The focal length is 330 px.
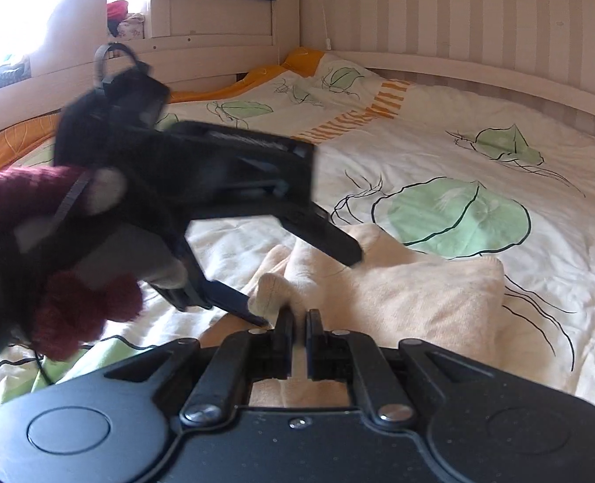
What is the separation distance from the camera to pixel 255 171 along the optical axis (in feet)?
0.456

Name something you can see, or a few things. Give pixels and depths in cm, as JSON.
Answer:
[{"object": "white cabinet", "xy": [192, 19], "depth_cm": 90.8}, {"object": "garment", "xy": [421, 296], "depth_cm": 22.9}, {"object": "bed cover", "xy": [473, 147], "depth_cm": 75.3}]

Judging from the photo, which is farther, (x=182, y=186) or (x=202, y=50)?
(x=202, y=50)

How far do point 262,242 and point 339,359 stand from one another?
0.295m

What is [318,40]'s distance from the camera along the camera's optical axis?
1.235 metres

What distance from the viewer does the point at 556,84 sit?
71.2cm

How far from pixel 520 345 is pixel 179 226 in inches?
10.63

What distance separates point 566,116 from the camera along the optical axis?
2.464ft

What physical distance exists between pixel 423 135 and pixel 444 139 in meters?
0.059

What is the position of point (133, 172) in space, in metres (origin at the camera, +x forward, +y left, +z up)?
(0.128, 0.071, 0.030)

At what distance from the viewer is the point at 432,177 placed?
1.825 feet

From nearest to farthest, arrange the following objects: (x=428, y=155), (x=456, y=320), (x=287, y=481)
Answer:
(x=287, y=481), (x=456, y=320), (x=428, y=155)

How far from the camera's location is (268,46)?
1.175 m

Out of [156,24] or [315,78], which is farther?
[315,78]

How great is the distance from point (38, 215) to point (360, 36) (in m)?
1.352

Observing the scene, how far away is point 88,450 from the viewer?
0.129ft

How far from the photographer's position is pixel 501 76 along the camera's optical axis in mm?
829

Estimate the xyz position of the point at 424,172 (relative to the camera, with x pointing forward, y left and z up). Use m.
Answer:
(0.582, -0.240, 0.132)
